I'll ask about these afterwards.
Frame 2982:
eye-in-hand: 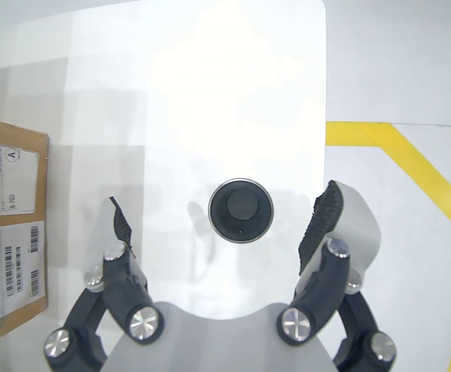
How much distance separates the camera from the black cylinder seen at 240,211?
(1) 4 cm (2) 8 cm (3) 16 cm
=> 3
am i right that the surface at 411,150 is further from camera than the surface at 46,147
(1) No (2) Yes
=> 2
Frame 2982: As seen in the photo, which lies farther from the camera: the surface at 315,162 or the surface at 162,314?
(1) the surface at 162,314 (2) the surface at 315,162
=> 2
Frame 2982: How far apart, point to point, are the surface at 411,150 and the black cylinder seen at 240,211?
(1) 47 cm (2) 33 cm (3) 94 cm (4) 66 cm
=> 3
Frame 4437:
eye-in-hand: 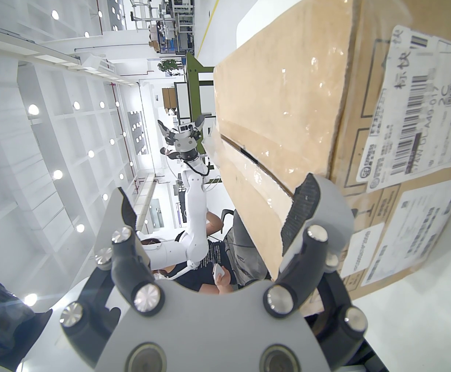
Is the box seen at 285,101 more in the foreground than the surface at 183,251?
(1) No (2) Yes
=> 2
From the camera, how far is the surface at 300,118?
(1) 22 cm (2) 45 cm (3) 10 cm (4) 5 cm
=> 3
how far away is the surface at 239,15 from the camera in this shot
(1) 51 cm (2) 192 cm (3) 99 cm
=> 2
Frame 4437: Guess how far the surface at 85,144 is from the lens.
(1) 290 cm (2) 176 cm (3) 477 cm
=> 3
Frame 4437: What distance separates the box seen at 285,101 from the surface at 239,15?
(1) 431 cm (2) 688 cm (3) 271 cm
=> 3
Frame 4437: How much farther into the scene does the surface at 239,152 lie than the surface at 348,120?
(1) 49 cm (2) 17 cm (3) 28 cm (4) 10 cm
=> 2
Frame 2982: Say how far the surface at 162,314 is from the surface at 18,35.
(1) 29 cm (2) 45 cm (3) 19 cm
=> 2
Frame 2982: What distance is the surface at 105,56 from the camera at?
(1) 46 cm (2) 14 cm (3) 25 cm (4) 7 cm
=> 3
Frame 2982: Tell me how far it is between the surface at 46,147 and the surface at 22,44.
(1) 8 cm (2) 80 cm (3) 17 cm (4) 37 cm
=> 3
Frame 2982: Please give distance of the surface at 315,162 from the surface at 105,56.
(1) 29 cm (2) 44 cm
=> 1
